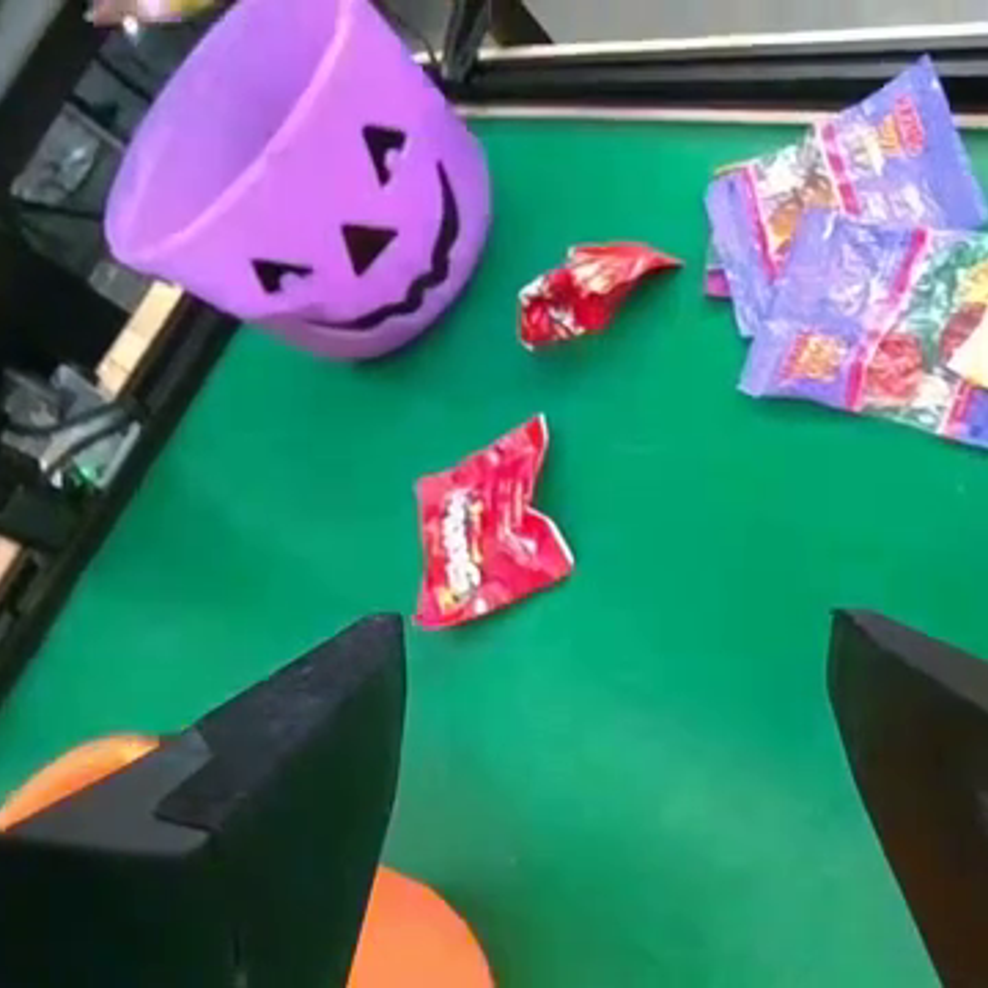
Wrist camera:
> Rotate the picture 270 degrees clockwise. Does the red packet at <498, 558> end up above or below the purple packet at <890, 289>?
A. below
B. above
A
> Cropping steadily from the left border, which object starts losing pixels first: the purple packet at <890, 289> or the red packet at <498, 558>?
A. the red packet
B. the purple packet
A
